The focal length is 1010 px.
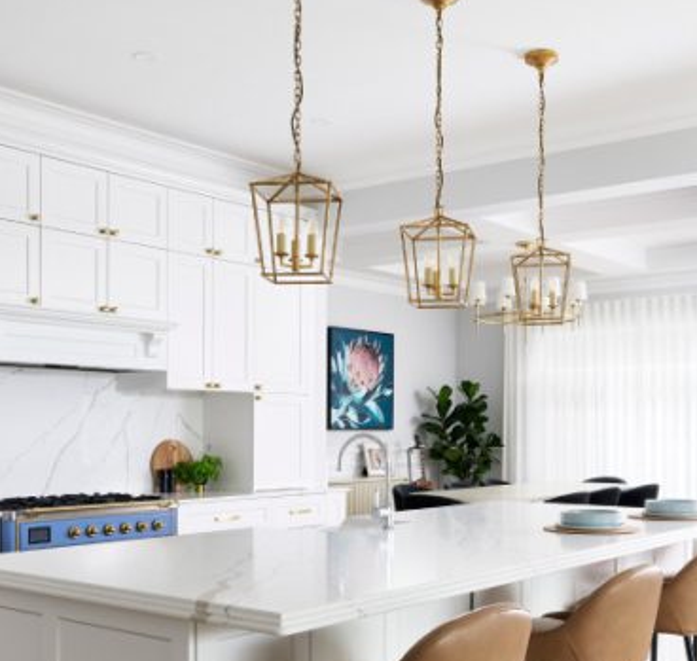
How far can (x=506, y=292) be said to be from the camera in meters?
5.18

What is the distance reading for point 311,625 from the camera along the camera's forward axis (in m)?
1.89

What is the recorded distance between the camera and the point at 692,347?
336 inches

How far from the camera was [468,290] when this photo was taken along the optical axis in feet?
14.1

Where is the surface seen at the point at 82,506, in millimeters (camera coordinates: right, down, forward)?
(-1210, 805, 4597)

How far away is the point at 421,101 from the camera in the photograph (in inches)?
189

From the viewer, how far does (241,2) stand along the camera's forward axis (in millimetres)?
3770

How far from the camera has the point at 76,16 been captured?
3894mm

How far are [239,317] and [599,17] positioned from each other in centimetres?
266

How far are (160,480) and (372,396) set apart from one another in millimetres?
3222

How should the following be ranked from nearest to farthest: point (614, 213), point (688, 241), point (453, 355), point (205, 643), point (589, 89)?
point (205, 643), point (589, 89), point (614, 213), point (688, 241), point (453, 355)

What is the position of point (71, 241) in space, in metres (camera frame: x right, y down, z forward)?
(-1.33, -0.42, 4.97)

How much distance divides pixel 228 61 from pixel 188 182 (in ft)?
4.23

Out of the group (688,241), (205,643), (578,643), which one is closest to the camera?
(205,643)

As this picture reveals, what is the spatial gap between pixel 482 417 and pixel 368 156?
4.25 metres

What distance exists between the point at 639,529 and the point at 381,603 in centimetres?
157

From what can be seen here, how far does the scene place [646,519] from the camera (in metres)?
3.75

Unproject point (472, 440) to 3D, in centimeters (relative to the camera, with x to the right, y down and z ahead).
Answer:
(115, 102, 932)

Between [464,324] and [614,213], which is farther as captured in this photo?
[464,324]

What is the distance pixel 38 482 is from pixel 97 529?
30.8 inches

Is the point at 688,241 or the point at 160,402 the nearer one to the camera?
the point at 160,402

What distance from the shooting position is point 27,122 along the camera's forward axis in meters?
4.79

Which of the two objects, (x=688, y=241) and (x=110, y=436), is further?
(x=688, y=241)
